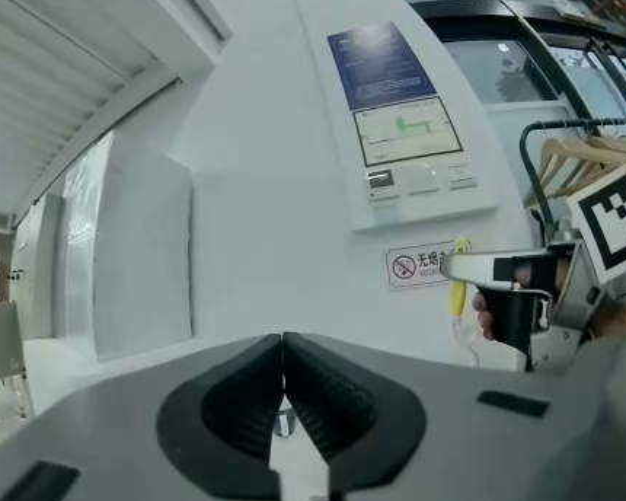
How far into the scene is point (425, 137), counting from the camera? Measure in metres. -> 0.59 metres.
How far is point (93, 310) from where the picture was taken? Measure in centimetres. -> 38 centimetres.
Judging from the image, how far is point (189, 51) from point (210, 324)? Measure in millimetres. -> 1348 millimetres.
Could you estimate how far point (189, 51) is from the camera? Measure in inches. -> 30 inches.
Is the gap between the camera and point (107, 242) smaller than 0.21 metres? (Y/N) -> N.
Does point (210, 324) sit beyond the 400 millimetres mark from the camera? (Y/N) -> Y.
